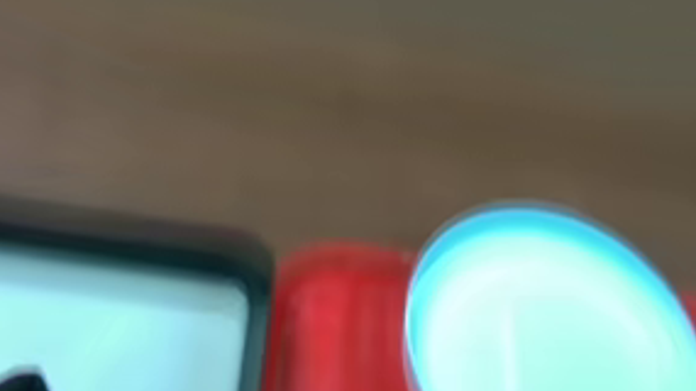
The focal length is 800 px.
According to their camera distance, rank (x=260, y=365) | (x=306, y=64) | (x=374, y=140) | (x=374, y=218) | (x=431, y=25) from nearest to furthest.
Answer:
(x=260, y=365) → (x=374, y=218) → (x=374, y=140) → (x=306, y=64) → (x=431, y=25)

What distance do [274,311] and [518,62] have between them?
35.4 centimetres

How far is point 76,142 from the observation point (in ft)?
1.691

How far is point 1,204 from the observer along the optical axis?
44.2cm

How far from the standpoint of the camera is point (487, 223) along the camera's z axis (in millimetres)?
497

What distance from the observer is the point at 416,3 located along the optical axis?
0.649 metres

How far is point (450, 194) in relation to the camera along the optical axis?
55.5 cm

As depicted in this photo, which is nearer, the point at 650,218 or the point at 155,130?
the point at 155,130

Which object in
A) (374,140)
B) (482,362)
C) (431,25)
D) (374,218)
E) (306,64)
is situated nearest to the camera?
(482,362)

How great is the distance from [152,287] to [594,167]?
13.65 inches

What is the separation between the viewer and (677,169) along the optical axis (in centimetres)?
63.1

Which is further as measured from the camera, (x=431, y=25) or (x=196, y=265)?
(x=431, y=25)

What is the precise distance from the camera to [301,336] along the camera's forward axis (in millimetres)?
445

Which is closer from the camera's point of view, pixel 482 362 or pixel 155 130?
pixel 482 362

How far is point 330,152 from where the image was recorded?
1.828 ft

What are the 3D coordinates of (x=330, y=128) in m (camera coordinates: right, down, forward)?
(-0.011, -0.049, 0.576)

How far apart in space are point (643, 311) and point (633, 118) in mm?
243

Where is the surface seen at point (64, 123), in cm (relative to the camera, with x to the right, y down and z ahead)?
(-17.6, -4.7, 52.5)

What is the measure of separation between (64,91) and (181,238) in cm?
16.7

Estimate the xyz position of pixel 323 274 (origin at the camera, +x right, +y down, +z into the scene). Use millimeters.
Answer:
(-12, 46, 476)

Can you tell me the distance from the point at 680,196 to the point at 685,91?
148 mm

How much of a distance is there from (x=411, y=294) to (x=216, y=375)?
110 millimetres

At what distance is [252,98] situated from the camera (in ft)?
1.899
